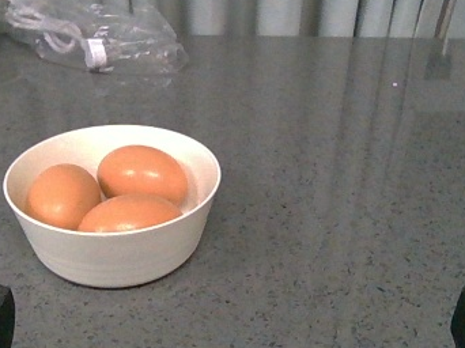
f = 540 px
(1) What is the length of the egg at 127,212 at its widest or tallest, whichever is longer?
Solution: ~4.9 centimeters
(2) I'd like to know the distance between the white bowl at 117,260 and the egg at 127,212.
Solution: ~2.4 centimeters
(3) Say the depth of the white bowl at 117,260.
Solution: ~26.4 centimeters
